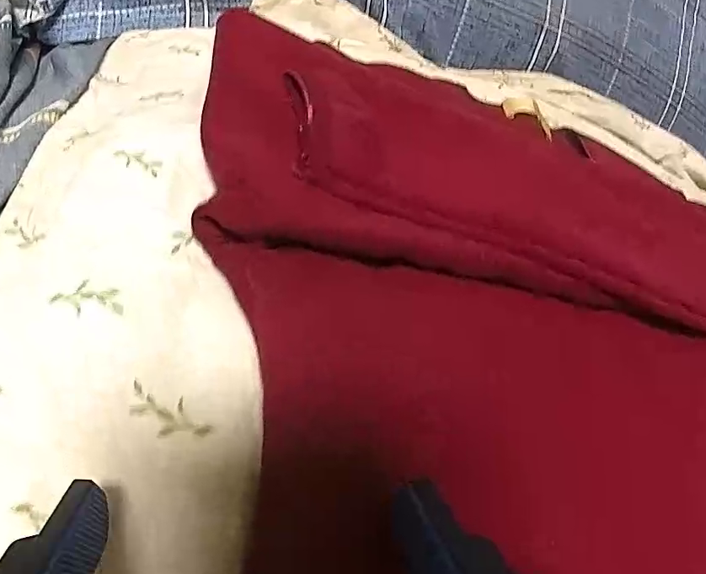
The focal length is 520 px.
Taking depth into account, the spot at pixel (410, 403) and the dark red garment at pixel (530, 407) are 4.6 cm apart.
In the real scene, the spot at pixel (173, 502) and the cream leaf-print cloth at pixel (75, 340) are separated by 6.1 cm, point to point.
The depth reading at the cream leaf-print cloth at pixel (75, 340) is 14.2 cm.
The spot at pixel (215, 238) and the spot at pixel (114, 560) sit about 11.0 cm from each other.
